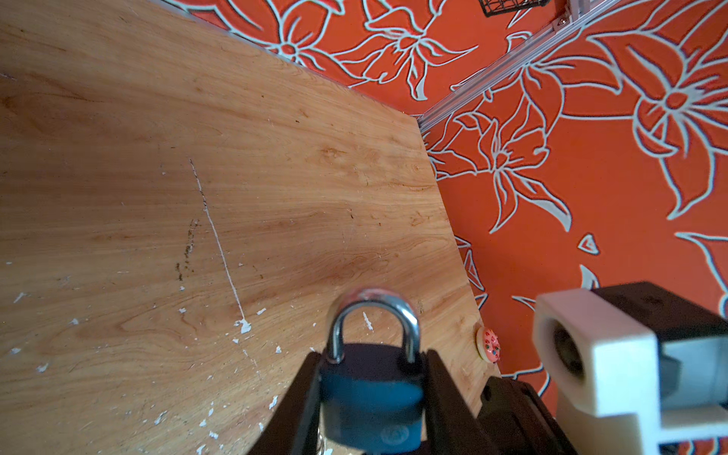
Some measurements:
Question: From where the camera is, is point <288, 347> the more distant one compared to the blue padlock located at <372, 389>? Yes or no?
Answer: Yes

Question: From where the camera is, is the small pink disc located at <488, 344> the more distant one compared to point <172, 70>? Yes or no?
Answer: Yes

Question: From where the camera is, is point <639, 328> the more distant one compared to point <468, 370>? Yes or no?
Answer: No

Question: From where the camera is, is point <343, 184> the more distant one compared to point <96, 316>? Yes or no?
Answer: Yes

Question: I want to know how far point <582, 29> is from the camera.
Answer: 54.6 centimetres

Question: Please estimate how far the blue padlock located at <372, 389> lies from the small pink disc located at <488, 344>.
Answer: 59.0 centimetres

